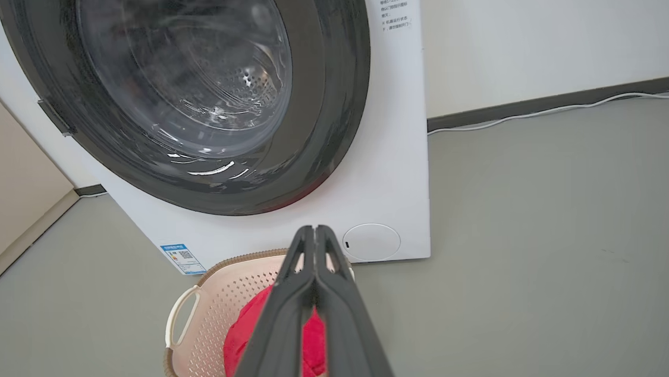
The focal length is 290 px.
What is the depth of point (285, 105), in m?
0.395
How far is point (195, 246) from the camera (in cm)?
66.4
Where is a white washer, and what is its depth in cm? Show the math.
Position in the image: (258, 162)
Edge pixels: (54, 121), (425, 121)
Span in pixels = 425 - 54 = 371 px
Real span ≈ 56.4 cm
Distance = focal length × real span / span in pixels = 290 × 56.4 / 371 = 44.1 cm
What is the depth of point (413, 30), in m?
0.336
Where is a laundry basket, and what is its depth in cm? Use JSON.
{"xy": [235, 280], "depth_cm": 56.7}
